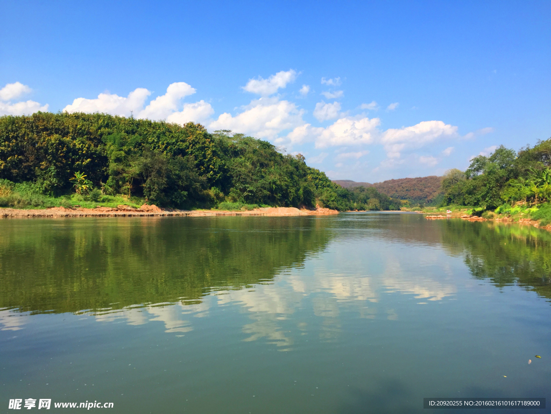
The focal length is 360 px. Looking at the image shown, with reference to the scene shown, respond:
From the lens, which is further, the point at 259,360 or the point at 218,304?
the point at 218,304

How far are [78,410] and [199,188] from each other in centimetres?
7041

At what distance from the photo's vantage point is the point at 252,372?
548cm

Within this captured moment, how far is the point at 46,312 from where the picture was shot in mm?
8281

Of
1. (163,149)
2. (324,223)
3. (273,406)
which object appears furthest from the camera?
(163,149)

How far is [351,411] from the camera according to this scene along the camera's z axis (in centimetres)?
464

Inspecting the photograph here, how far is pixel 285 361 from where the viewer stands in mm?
5871

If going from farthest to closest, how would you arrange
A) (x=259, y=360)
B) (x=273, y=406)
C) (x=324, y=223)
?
(x=324, y=223) > (x=259, y=360) > (x=273, y=406)

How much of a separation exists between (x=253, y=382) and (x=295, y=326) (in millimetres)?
2484

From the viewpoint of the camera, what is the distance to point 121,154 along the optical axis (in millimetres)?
63781

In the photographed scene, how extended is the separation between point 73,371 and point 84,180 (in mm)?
60682

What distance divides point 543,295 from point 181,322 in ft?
32.7

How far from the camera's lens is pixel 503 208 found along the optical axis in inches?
2052

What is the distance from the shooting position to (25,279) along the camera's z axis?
37.1 ft

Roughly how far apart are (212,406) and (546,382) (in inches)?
192

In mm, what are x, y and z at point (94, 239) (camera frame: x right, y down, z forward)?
(-11118, 1972, 22406)

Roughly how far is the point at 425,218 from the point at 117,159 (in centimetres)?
5615

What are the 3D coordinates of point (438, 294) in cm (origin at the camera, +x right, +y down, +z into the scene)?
(467, 250, 1041)

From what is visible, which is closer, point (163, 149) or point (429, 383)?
point (429, 383)

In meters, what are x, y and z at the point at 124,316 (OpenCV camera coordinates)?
(-3.37, 2.43, 8.12)

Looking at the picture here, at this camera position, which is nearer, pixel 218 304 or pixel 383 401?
pixel 383 401

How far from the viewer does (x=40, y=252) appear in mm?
16641

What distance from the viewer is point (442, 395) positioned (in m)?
5.06
